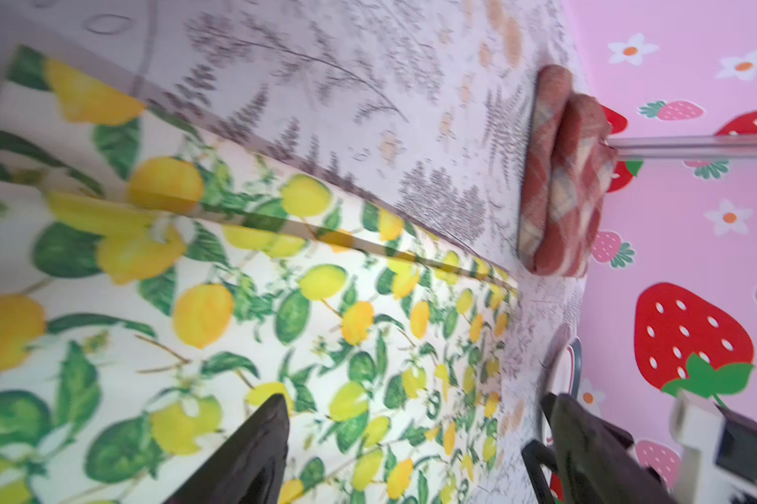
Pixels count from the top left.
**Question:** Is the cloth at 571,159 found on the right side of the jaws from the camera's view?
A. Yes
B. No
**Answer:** A.

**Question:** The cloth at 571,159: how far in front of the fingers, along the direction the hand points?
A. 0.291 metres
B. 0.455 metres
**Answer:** A.

